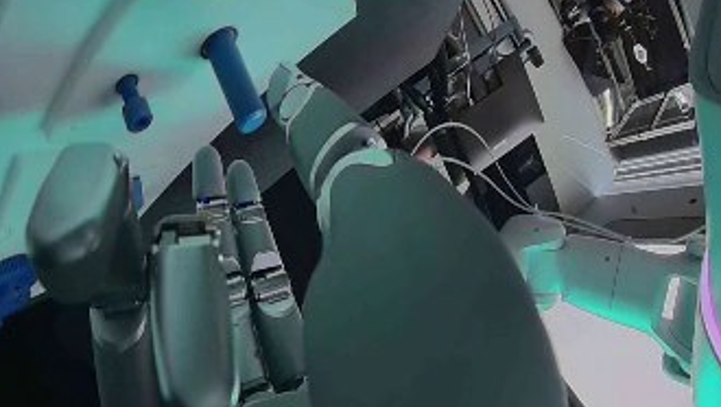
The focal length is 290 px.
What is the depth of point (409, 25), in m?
0.316
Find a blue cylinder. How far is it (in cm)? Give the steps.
Position in the image: (221, 47)
Opposite edges: (215, 34), (258, 125)
Span in the image = √((258 − 215)² + (125 − 34)²) = 101 px
Physical span ≈ 4.4 cm
Distance = focal length × physical span ÷ span in the image = 290 × 4.4 ÷ 101 = 12.6 cm
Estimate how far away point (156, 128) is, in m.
0.163
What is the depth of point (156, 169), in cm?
21.7
